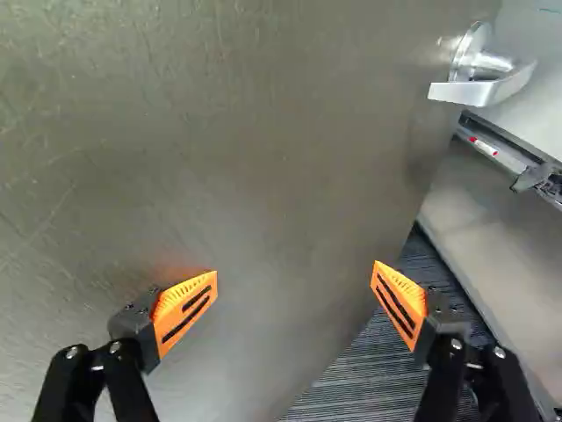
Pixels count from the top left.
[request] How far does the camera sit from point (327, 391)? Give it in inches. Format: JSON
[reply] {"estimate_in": 32.1}
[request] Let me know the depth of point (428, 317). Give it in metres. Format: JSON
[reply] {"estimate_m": 0.115}
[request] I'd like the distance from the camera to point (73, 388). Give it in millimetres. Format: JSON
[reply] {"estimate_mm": 80}
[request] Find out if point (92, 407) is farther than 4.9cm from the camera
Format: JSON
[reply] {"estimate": true}
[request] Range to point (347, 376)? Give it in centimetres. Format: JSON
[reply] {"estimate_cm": 84.2}
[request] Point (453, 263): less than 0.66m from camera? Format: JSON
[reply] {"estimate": false}
